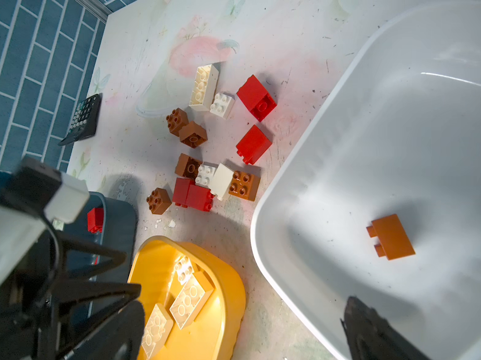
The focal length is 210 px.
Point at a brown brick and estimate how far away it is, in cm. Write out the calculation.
Location: (193, 134)
Endpoints: (182, 142), (202, 127)
Apparent size = sqrt((202 - 182)**2 + (142 - 127)**2) = 25 px
Real size ~ 4.1 cm
Distance from the camera = focal length * real size / apparent size = 210 * 4.1 / 25 = 34.4 cm
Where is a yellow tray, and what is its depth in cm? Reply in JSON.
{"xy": [199, 345], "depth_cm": 28.7}
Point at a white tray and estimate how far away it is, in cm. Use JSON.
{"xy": [413, 145], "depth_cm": 19.7}
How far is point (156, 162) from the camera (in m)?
0.404
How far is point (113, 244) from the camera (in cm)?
35.6
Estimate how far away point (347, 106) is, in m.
0.198
